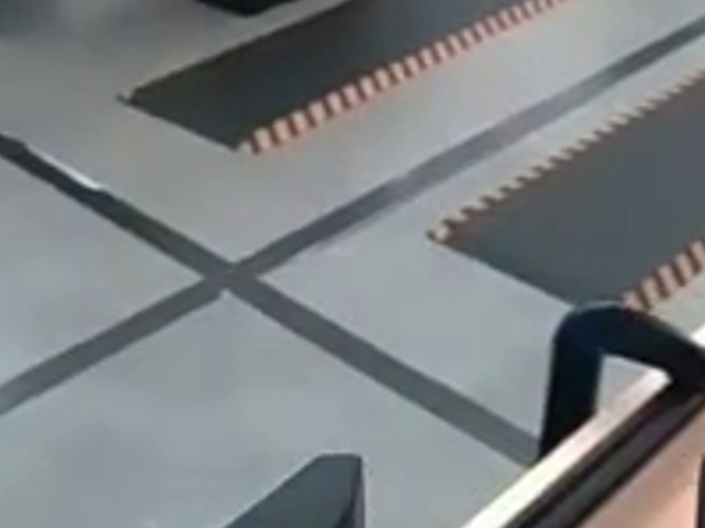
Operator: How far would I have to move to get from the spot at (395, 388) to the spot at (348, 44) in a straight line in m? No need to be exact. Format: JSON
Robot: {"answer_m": 1.5}
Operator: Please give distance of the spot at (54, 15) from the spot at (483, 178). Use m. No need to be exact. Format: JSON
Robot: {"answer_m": 1.5}
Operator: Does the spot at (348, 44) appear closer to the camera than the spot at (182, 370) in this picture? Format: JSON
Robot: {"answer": false}
